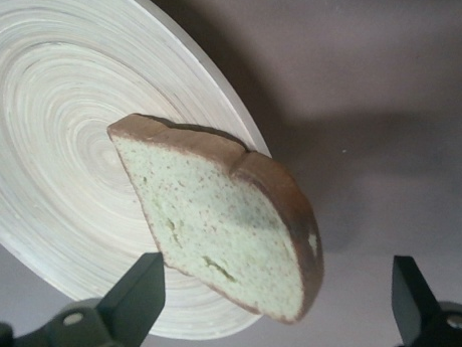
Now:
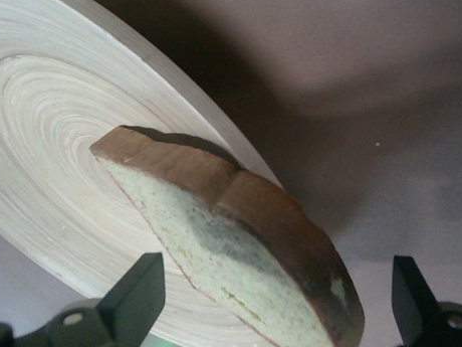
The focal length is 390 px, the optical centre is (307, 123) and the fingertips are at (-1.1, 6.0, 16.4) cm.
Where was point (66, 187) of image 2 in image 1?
[52, 166]
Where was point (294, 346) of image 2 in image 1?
[263, 300]
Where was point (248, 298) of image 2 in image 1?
[231, 259]
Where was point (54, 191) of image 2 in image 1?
[37, 169]
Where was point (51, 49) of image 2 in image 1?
[95, 41]
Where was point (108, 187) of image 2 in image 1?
[100, 169]
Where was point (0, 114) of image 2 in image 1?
[12, 90]
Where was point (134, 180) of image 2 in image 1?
[149, 156]
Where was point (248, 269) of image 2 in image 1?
[244, 226]
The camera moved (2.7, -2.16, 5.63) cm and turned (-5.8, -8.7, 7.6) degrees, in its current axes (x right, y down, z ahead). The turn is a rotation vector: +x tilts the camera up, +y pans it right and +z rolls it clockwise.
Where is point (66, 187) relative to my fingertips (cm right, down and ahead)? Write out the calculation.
Same point in image 1: (52, 166)
Lens distortion: small
With the camera's turn undone = (52, 166) rotated by (5.8, 8.7, -7.6) degrees = (136, 151)
Disparity in x = 136 - 66 = 70 px
Pixels from centre = 136 - 307 = -171 px
Depth = (focal length * move right - pixels from centre * move ahead) / disparity = (390 * 2.7 - (-171) * 5.63) / 70 = (1053 - (-962.73)) / 70 = 2015.73 / 70 = 28.8 cm
Right of the camera ~ -18.1 cm
Down from the camera ~ 4.8 cm
Offset = (right, down, depth) - fingertips = (-18.1, 4.8, 28.8) - (-1.1, 6.0, 16.4) = (-17.0, -1.2, 12.4) cm
Would closing now pinch that exact spot? no
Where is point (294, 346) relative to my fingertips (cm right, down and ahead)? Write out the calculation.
Same point in image 1: (263, 300)
Lens distortion: small
With the camera's turn undone = (263, 300) rotated by (5.8, 8.7, -7.6) degrees = (343, 254)
Disparity in y = 254 - 346 = -92 px
Pixels from centre = 254 - 123 = 131 px
Depth = (focal length * move down - pixels from centre * move ahead) / disparity = (390 * (-2.16) - 131 * 5.63) / (-92) = (-842.4 - 737.53) / (-92) = -1579.93 / (-92) = 17.2 cm
Right of the camera = (x - centre x) * depth / focal length = (294 - 307) * 17.2 / 390 = -0.6 cm
Down from the camera = (y - centre y) * depth / focal length = (346 - 123) * 17.2 / 390 = 9.8 cm
Offset = (right, down, depth) - fingertips = (-0.6, 9.8, 17.2) - (-1.1, 6.0, 16.4) = (0.5, 3.8, 0.8) cm
Would closing now pinch that exact spot? no
